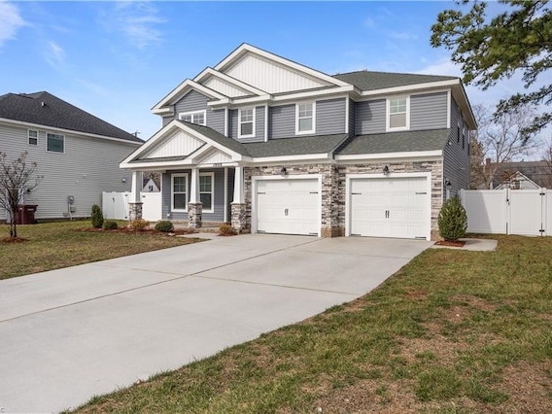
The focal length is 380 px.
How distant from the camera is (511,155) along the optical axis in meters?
32.6

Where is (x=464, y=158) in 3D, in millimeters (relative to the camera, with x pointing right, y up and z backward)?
(9279, 2374, -18700)

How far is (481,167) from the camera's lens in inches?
1329

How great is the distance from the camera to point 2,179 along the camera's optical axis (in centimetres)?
1549

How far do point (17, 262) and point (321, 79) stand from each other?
1272 centimetres

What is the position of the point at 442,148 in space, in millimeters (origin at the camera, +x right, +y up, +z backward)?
(5487, 1935, -12485)

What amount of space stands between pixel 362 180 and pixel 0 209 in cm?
1998

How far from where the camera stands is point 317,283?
7.37 metres

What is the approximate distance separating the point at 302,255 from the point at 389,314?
17.3 ft

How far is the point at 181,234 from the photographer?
602 inches

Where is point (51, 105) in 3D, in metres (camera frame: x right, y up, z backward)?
(-14.71, 6.65, -25.25)

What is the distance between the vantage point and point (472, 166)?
110 feet

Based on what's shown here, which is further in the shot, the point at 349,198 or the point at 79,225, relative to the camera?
the point at 79,225

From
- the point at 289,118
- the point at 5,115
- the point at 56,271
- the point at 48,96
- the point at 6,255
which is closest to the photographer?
the point at 56,271

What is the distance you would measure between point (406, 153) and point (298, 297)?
8463mm

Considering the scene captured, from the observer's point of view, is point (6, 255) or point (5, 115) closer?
point (6, 255)

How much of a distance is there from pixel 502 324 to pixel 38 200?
965 inches

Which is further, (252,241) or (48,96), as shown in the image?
(48,96)

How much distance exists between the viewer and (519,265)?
8.53 m

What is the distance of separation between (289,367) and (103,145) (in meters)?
26.3

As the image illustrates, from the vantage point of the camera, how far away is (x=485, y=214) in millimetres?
14981

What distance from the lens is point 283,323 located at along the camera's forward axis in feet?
16.8

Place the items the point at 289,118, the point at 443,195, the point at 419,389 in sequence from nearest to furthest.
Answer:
1. the point at 419,389
2. the point at 443,195
3. the point at 289,118
